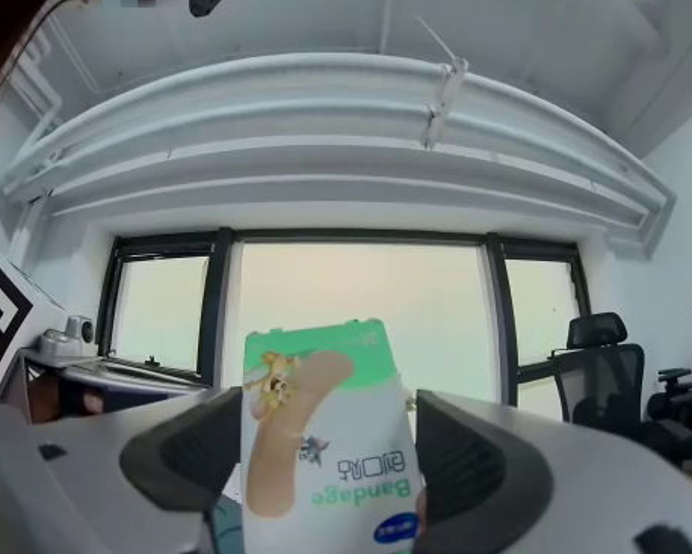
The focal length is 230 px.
(1) Can you tell how far the small package @ (325, 453) is from the camera, in cm?
Solution: 7.5 cm.
(2) Can you tell me whether the surface at (511, 277) or the surface at (488, 153) is closer to the camera?
Solution: The surface at (488, 153).
(3) Is the surface at (413, 165) or the surface at (398, 295) the nearer one?
Solution: The surface at (413, 165).
(4) Camera distance of the surface at (138, 222), in cm?
Solution: 109.6 cm.
(5) What distance separates the surface at (272, 171) from the camera, in cm?
Solution: 110.1 cm.
(6) How far into the scene is the surface at (192, 295), counting from the camera, in cm?
Solution: 120.5 cm.
